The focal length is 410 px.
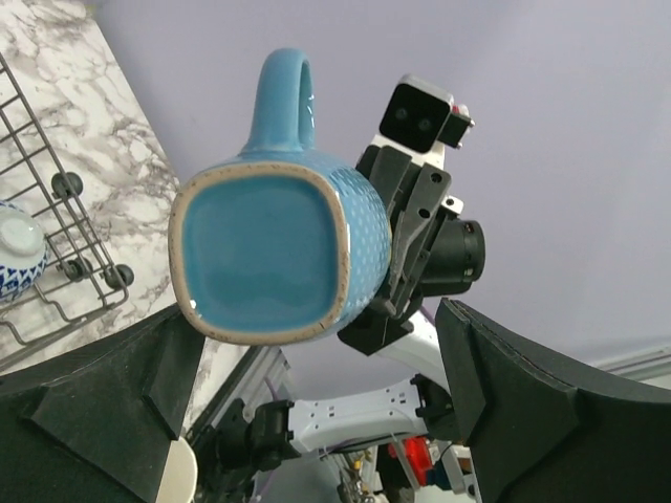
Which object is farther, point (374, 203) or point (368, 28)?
point (368, 28)

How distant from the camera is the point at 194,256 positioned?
110 mm

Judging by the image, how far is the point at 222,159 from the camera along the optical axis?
0.835 meters

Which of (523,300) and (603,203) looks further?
(523,300)

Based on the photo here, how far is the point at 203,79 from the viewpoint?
796 mm

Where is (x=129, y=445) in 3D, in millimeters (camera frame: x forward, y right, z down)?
(96, -50, 45)

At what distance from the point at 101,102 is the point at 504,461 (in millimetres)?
809

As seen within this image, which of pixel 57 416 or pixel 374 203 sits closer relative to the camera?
pixel 57 416

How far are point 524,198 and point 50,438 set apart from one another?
790mm

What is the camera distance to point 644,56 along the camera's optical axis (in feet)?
2.121

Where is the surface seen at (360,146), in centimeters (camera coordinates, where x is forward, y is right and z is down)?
(78.0, 4.0, -21.0)

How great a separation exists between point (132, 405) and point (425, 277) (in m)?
0.289

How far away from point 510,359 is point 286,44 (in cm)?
79.2

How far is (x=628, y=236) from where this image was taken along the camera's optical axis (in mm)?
727

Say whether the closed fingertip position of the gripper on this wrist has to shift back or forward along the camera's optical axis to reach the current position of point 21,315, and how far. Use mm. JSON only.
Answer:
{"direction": "forward", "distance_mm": 303}

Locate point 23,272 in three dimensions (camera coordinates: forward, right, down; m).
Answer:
(0.420, -0.326, 0.017)

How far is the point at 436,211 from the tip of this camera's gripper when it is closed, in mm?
142

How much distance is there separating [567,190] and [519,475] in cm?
75.6

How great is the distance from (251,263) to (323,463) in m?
0.977

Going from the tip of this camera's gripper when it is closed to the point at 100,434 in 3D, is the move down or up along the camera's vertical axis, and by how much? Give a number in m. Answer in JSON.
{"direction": "down", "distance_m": 0.018}

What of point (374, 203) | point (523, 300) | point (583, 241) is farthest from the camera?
point (523, 300)

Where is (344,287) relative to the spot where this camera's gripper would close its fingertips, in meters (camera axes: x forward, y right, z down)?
(-0.040, 0.008, -0.011)

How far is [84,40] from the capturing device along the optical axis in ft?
2.331

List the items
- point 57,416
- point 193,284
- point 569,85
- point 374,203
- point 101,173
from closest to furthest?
point 57,416 → point 193,284 → point 374,203 → point 101,173 → point 569,85

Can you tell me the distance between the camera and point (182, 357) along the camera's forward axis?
0.129m

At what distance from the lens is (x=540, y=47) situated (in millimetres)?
673

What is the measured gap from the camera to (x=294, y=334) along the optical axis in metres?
0.111
